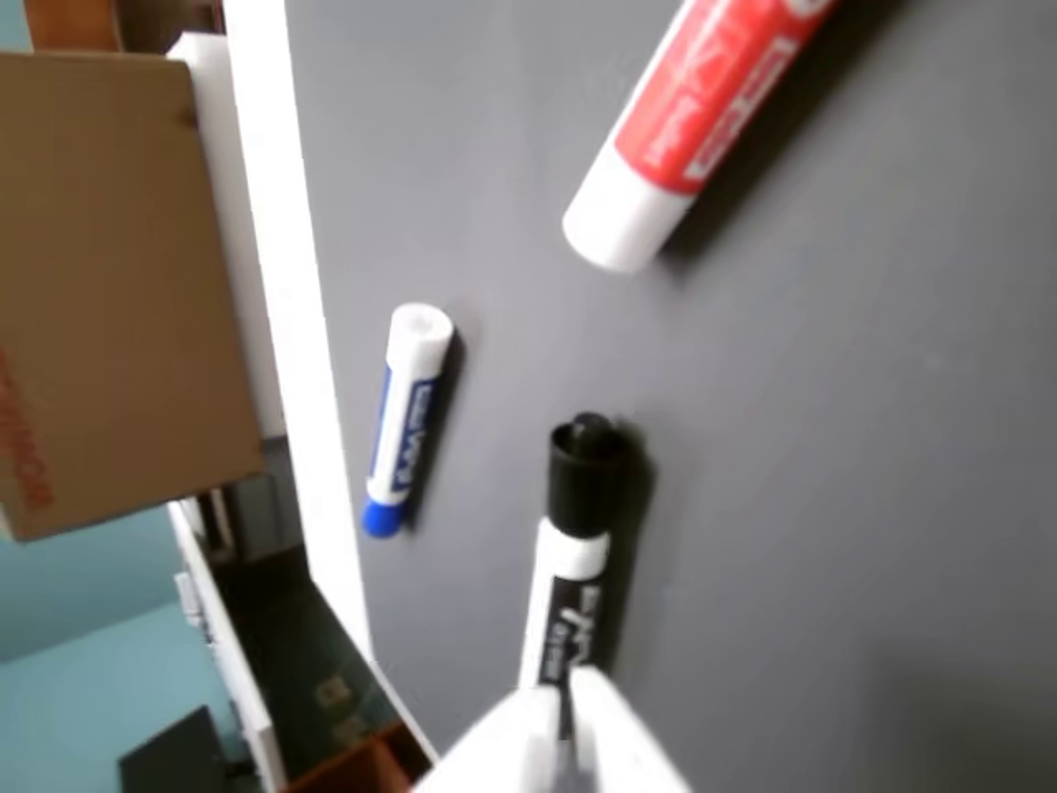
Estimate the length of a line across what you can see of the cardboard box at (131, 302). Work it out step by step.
True size ≈ 44.5 cm
Edge pixels: (131, 55), (131, 512)
Size in the image = 512 - 55 = 457 px
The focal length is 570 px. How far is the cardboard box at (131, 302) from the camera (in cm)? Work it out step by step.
Distance = focal length * true size / size in the image = 570 * 44.5 / 457 = 55.5 cm
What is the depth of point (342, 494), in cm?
37.1
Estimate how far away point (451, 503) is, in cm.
24.1
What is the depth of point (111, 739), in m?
2.68
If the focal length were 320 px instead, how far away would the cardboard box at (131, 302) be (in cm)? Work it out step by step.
Distance = focal length * true size / size in the image = 320 * 44.5 / 457 = 31.2 cm
